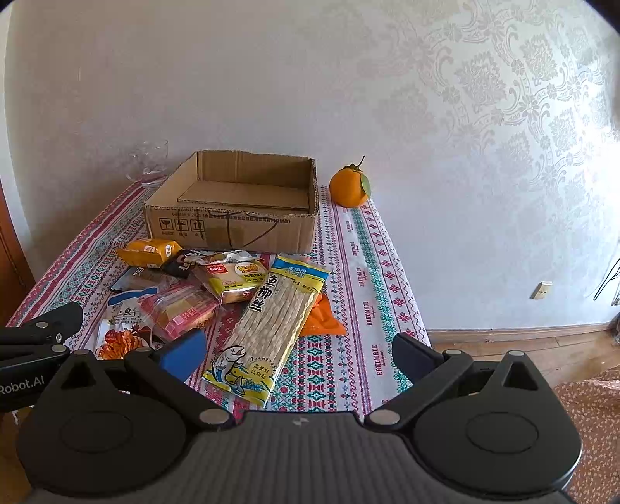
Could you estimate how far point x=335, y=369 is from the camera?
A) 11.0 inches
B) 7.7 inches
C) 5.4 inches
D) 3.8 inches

A) 11.0 inches

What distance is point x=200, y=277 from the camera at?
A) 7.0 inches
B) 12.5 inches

B) 12.5 inches

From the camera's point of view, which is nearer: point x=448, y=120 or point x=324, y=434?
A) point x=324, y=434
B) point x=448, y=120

A) point x=324, y=434

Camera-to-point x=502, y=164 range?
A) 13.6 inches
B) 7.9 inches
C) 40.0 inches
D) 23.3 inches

D) 23.3 inches

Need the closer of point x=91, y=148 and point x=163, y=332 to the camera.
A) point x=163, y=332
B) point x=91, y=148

A) point x=163, y=332

